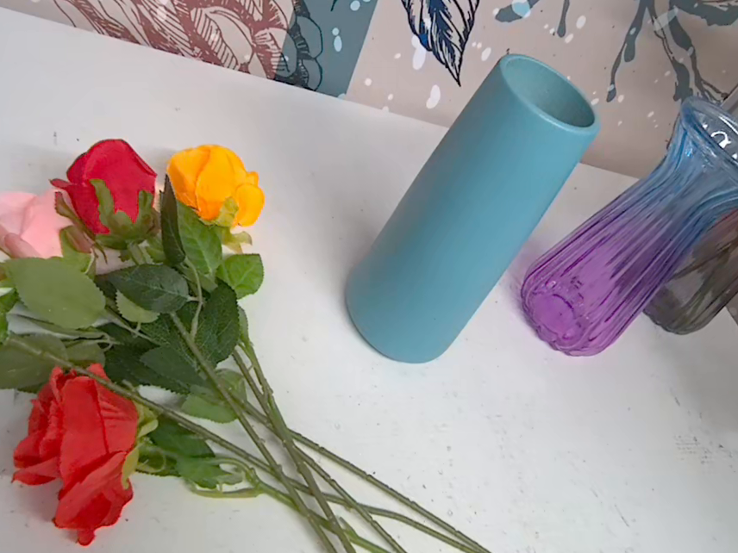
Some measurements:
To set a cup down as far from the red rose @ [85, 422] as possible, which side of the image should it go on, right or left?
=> Right.
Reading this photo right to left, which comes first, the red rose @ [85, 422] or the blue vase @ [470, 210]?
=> The blue vase.
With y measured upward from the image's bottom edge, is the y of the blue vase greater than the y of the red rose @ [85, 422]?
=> Yes.
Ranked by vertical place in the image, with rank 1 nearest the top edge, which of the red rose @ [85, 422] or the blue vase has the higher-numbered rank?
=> The red rose.
